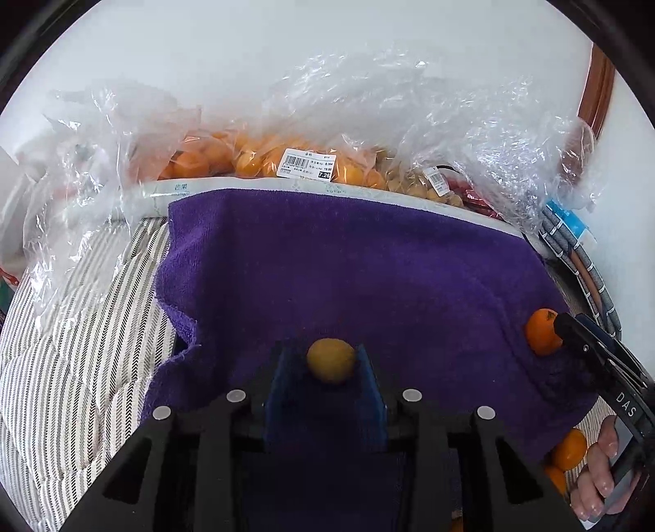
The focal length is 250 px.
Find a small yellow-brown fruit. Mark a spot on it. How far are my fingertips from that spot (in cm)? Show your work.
Where the fingertips would meet: pixel (323, 349), depth ≈ 13.1 cm
Small yellow-brown fruit: pixel (330, 360), depth ≈ 11.8 cm
Forward = object depth - fingertip depth = 11.8 - 13.1 = -1.3 cm
Right of the fingertips ≈ 0.4 cm
Down from the fingertips ≈ 0.2 cm
Straight-line distance = √(forward² + right² + down²) = √((-1.3)² + 0.4² + 0.2²) = 1.4 cm
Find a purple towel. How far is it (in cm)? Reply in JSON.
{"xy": [369, 266], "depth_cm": 18.5}
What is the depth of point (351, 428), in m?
0.113
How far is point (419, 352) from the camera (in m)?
0.148
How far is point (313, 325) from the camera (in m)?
0.147
